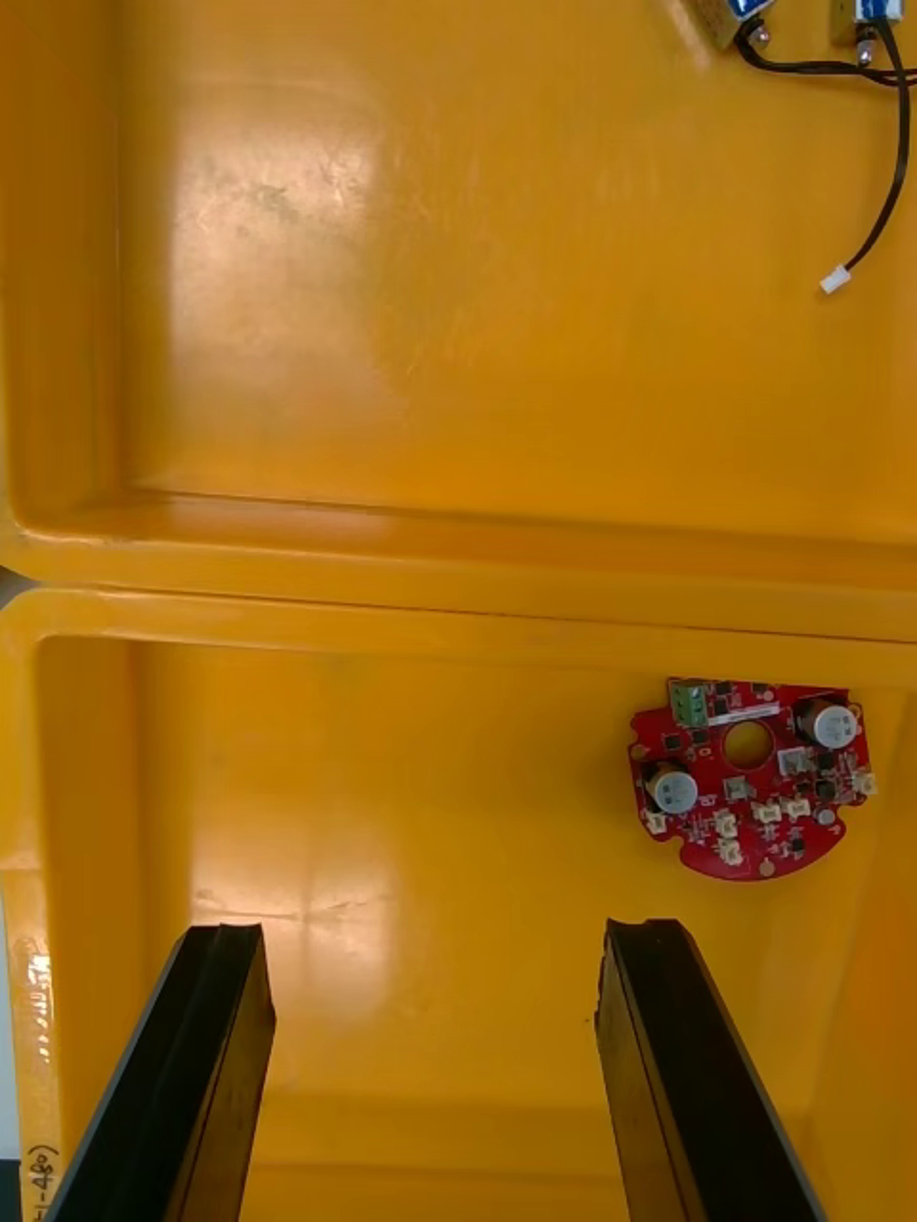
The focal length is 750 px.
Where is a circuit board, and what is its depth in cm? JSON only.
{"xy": [740, 783], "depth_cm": 28.9}
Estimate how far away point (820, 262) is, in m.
0.255
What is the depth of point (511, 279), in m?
0.256
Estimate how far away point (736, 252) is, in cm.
25.4
